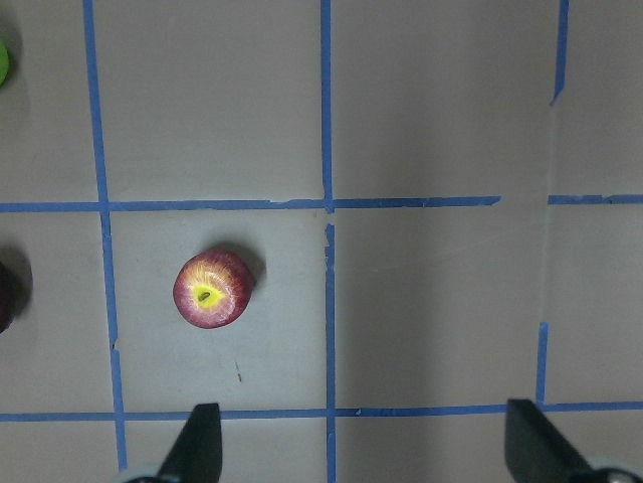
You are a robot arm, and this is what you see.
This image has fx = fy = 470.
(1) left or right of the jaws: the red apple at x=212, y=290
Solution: Should be left.
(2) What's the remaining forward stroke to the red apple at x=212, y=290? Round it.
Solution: Around 11 in to go.
